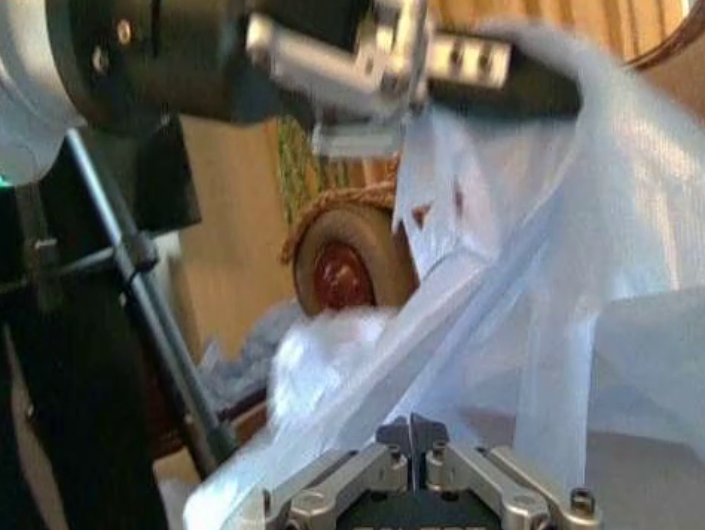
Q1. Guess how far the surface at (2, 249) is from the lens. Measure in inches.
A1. It's about 25.8 in away.

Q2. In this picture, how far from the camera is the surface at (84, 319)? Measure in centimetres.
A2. 73.8 cm.

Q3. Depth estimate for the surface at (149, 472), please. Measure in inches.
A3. Roughly 33.4 in.

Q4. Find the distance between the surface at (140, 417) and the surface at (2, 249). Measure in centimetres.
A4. They're about 29.0 cm apart.

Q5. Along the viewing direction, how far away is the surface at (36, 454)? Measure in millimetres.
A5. Approximately 744 mm.

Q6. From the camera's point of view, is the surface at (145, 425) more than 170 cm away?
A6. No.

